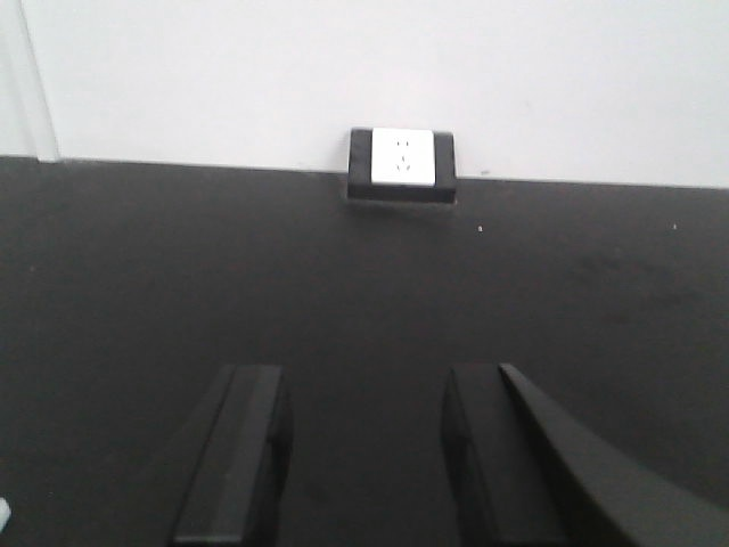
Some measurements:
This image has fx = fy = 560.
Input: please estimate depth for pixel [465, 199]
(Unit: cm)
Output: 76.8
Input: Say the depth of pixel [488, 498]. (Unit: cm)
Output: 8.0
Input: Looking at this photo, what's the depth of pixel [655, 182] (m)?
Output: 0.835
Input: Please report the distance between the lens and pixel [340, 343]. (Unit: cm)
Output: 51.8
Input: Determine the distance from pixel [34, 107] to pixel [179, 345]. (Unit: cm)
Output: 48.3
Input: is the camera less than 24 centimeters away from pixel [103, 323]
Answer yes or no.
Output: no
